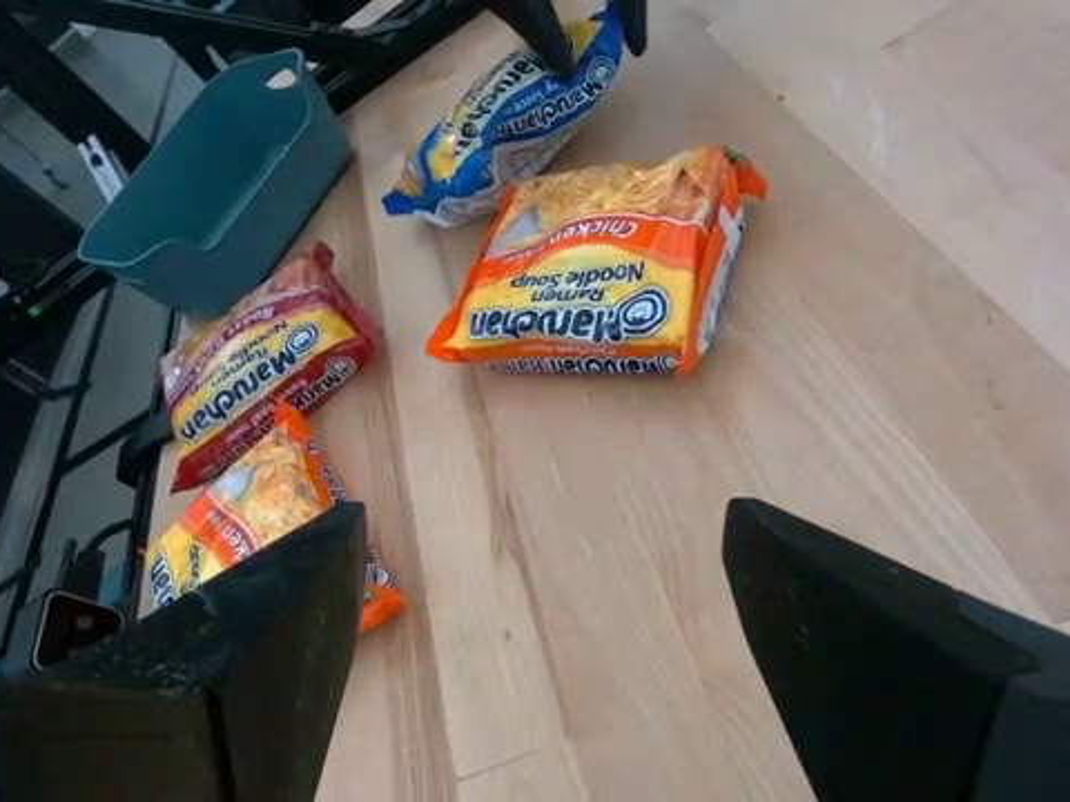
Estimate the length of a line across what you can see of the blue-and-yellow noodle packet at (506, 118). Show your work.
Real size ≈ 5.4 cm
Endpoints: (472, 86), (550, 159)
Size in the image = √((550 − 472)² + (159 − 86)²) = 107 px
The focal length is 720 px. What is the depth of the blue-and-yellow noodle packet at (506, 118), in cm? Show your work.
Depth = focal length × real size ÷ size in the image = 720 × 5.4 ÷ 107 = 36.3 cm
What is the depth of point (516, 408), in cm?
32.7
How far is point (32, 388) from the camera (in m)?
2.875
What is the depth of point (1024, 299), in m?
0.234
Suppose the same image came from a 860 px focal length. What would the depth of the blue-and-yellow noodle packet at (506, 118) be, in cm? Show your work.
Depth = focal length × real size ÷ size in the image = 860 × 5.4 ÷ 107 = 43.4 cm
